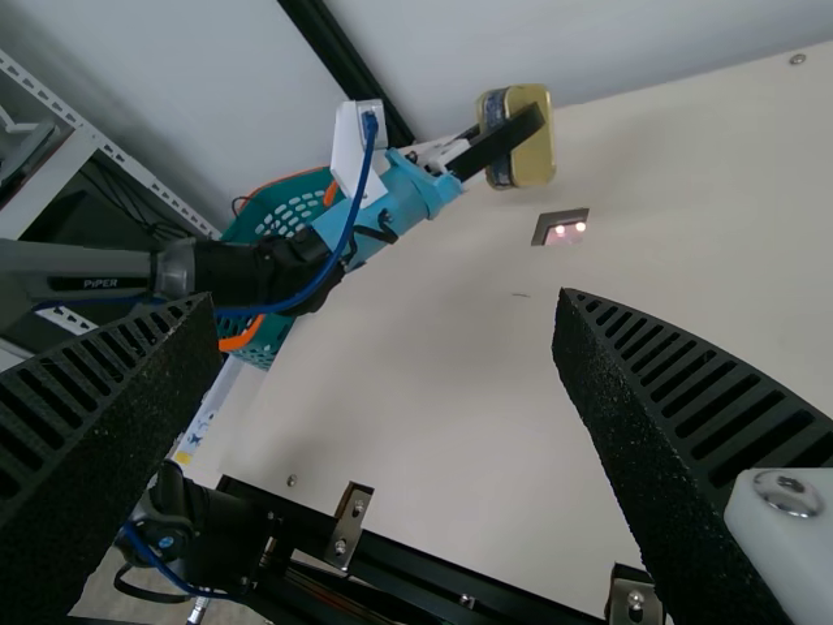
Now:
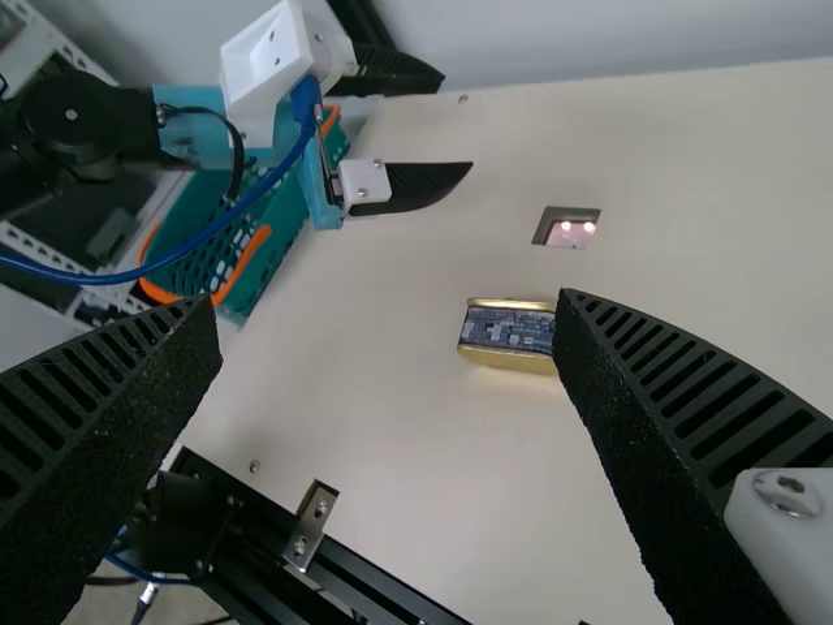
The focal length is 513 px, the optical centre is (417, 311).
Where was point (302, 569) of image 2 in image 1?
[344, 568]
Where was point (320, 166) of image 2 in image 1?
moved
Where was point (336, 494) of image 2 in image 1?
[371, 491]
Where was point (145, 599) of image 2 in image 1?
[193, 620]
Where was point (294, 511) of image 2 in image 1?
[332, 513]
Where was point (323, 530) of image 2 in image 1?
[361, 526]
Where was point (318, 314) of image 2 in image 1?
[342, 337]
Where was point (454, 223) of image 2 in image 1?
[461, 240]
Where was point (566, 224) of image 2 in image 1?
[560, 228]
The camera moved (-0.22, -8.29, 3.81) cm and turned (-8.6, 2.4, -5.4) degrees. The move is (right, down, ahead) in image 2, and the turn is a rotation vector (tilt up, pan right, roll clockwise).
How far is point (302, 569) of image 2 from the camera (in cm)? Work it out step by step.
In image 1: (344, 568)
Lens distortion: small
With the camera's turn undone = (344, 568) rotated by (8.6, -2.4, 5.4) degrees = (308, 471)
Shift in y = 471 - 569 = -98 px
Pixels from centre = 471 - 311 = 160 px
Depth = (focal length · move down - pixels from centre · move ahead) / shift = (513 · (-8.29) - 160 · 3.81) / (-98) = (-4252.77 - 609.6) / (-98) = -4862.37 / (-98) = 49.6 cm
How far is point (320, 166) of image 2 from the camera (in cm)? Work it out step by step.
In image 1: it moved, so can't triangulate
Depth ≈ 32.3 cm
